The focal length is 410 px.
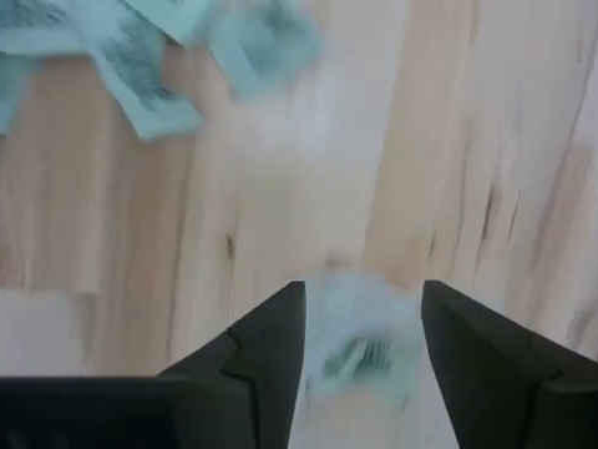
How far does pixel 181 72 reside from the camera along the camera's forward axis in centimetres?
18.4

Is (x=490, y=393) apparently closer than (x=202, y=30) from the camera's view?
Yes

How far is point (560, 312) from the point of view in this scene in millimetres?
275

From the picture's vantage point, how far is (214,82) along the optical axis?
188 millimetres

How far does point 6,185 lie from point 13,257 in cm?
3.1

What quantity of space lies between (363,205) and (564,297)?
0.174 metres

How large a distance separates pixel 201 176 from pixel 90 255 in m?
0.061

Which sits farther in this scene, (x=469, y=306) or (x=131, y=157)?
(x=131, y=157)

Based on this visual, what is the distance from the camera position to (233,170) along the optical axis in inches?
7.82

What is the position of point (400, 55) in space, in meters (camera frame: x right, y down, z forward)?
(0.053, -0.088, 0.207)

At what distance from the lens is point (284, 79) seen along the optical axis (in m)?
0.196

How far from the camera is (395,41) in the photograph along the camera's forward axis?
0.205 m

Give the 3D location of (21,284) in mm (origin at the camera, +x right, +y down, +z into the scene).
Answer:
(-122, 27, 186)

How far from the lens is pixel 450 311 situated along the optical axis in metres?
0.084

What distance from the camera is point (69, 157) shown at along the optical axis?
18.0cm

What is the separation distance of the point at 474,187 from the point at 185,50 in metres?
0.173

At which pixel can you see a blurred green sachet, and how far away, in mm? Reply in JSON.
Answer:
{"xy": [356, 359], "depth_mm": 239}
